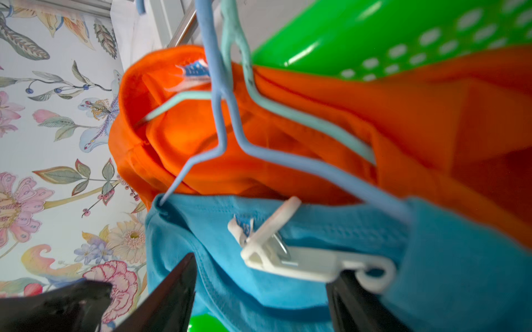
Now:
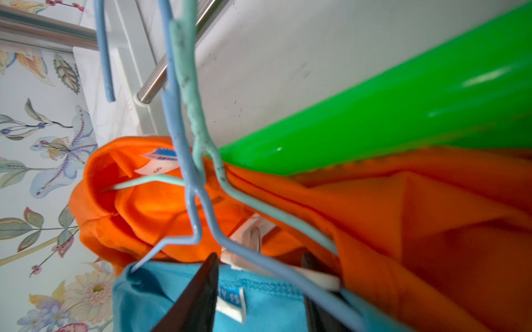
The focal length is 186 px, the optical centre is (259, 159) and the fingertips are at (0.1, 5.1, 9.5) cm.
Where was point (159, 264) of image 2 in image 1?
[184, 198]
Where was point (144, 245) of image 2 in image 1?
[172, 177]
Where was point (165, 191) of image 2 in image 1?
[192, 116]
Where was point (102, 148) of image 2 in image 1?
[134, 65]
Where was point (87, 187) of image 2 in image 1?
[122, 116]
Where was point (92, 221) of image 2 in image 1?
[127, 151]
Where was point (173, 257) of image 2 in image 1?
[197, 190]
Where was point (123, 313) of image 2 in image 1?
[154, 243]
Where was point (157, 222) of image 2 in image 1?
[184, 155]
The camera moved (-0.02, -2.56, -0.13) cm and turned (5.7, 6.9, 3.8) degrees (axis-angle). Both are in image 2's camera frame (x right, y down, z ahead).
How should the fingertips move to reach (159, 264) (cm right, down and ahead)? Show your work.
Same point in image 1: (184, 198)
Lens distortion: small, but non-square pixels can throw off triangulation
Estimated depth: about 13.9 cm
Right of the camera: about -7.5 cm
Down from the camera: about 7.4 cm
Offset = (right, down, depth) - fingertips = (-7.5, 7.4, 13.9) - (0.1, 5.1, 9.5) = (-7.6, 2.3, 4.4) cm
Between the fingers? no
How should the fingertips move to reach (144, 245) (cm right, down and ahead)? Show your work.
Same point in image 1: (172, 177)
Lens distortion: small, but non-square pixels can throw off triangulation
Estimated depth: about 12.8 cm
Right of the camera: about -7.9 cm
Down from the camera: about 5.6 cm
Offset = (right, down, depth) - fingertips = (-7.9, 5.6, 12.8) - (0.1, 5.1, 9.5) = (-8.0, 0.5, 3.3) cm
Between the fingers? no
